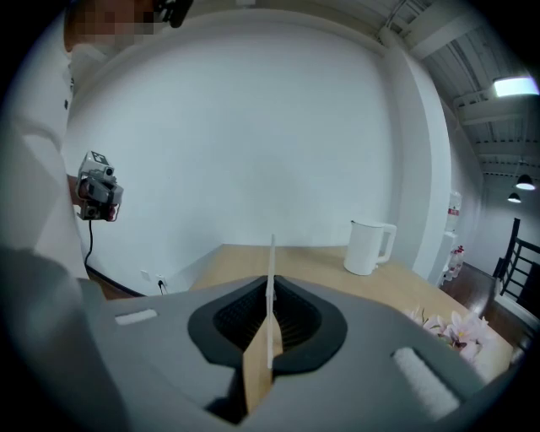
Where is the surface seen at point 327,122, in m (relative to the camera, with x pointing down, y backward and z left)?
(-0.543, -0.622, -0.337)

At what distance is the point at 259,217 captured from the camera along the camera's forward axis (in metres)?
0.706

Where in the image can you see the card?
(271,261)

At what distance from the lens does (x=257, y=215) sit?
704 mm

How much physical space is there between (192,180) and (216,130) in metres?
0.313

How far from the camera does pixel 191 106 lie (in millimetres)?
568

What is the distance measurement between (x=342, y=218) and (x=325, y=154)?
0.395 meters

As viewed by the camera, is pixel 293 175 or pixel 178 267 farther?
pixel 178 267

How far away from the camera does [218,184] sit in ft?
2.179

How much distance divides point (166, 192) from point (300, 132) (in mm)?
876

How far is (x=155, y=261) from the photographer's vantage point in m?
0.734

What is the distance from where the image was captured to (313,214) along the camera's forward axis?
0.717m

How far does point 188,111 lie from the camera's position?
22.60 inches

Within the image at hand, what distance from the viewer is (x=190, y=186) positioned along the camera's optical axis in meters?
0.657

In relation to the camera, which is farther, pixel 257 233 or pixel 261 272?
pixel 257 233

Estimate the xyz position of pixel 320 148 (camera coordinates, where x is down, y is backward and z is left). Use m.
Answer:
(-0.378, -0.650, -0.280)

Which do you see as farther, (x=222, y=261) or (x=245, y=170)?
(x=245, y=170)

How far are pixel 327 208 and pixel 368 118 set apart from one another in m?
0.708
